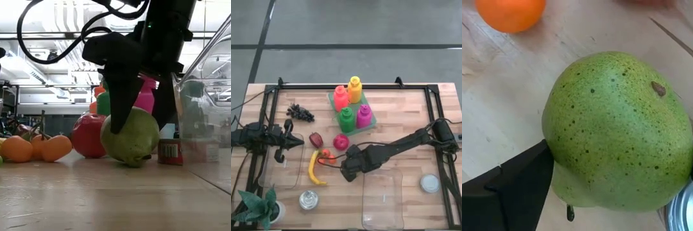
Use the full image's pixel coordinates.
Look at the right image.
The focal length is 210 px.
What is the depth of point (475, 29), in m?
0.151
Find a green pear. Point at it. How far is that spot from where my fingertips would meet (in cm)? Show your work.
Where the fingertips would meet: at (625, 150), depth ≈ 10.9 cm
Green pear: at (619, 131), depth ≈ 7.8 cm
Ahead = object depth - fingertip depth = 7.8 - 10.9 = -3.1 cm
Right of the fingertips ≈ -0.5 cm
Down from the fingertips ≈ -1.3 cm
Straight-line distance = √(ahead² + right² + down²) = √((-3.1)² + (-0.5)² + (-1.3)²) = 3.4 cm
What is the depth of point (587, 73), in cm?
8.6
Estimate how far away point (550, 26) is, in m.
0.148
